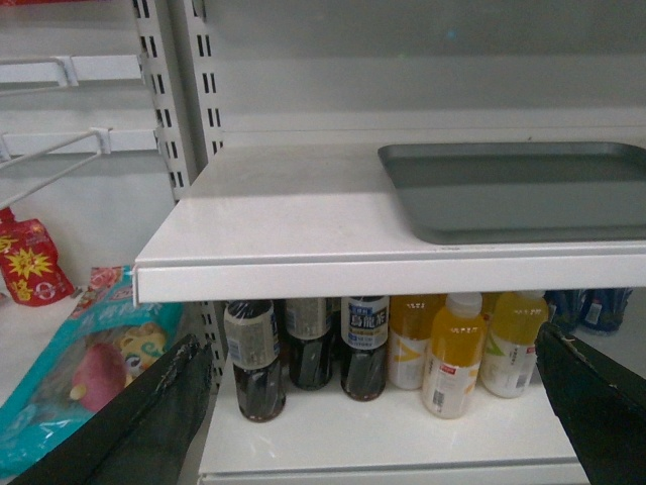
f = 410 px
Prompt: Can you measure the spot at (257, 224) to the spot at (613, 413)?
[A] 22.0 cm [B] 36.2 cm
Response: [B] 36.2 cm

Prompt: Can you measure the spot at (88, 453) to the spot at (517, 270)?
[A] 35.1 cm [B] 17.9 cm
Response: [A] 35.1 cm

Prompt: Can you measure the spot at (270, 241) to the spot at (287, 335)?
[A] 26.4 cm [B] 46.5 cm
Response: [A] 26.4 cm

Prompt: the depth at the spot at (517, 270)?
[A] 9.3 cm [B] 18.1 cm [C] 35.2 cm [D] 68.2 cm
Response: [C] 35.2 cm

Prompt: Need to know if the spot at (257, 224) is further from the camera than the spot at (88, 453).
[A] Yes [B] No
Response: [A] Yes

